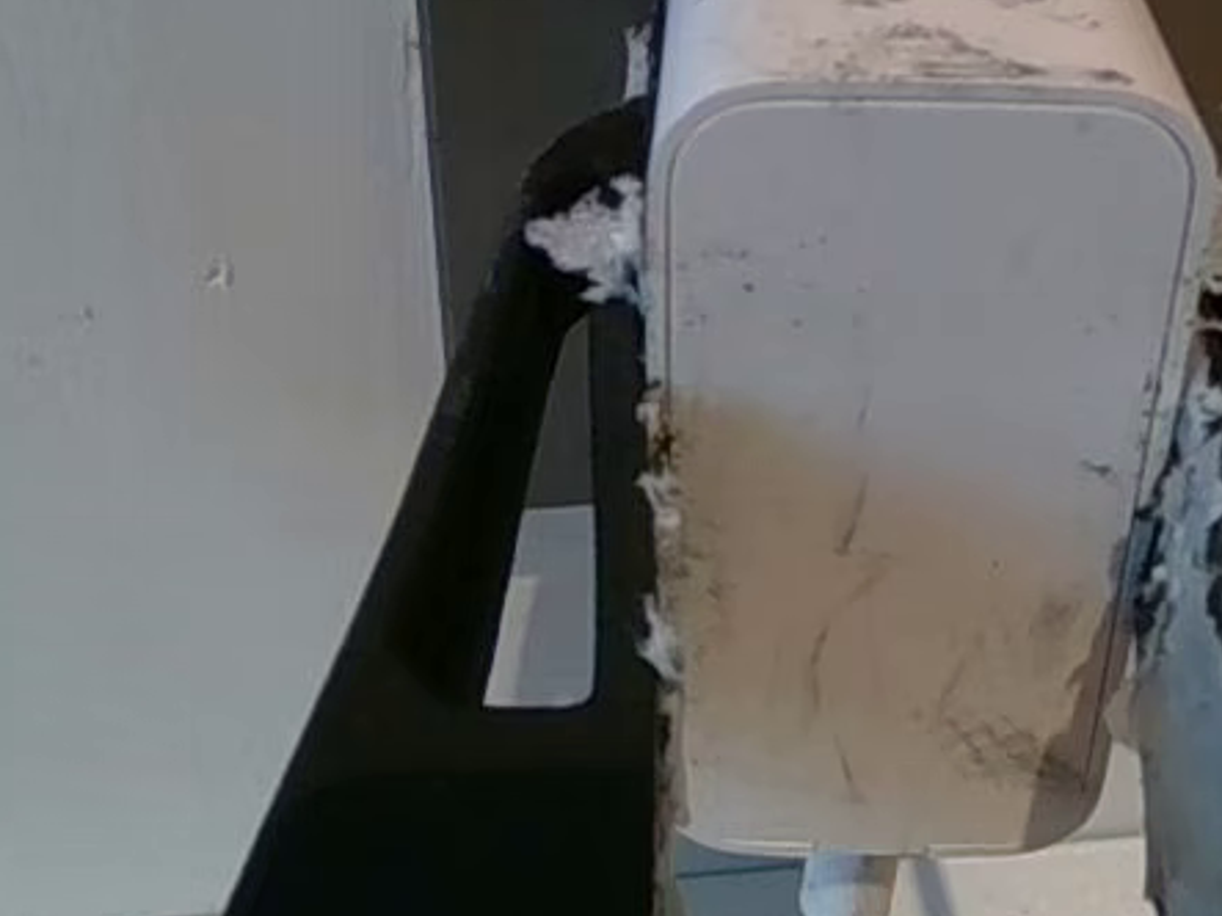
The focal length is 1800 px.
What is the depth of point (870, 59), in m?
0.092
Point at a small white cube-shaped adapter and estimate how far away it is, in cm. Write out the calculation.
Position in the image: (933, 180)
Edge pixels: (649, 322), (1193, 322)
Span in pixels = 1193 − 649 = 544 px
Physical span ≈ 2.9 cm
Depth = focal length × physical span / span in pixels = 1800 × 2.9 / 544 = 9.6 cm
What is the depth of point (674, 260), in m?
0.095
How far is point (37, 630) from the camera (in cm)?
17.9
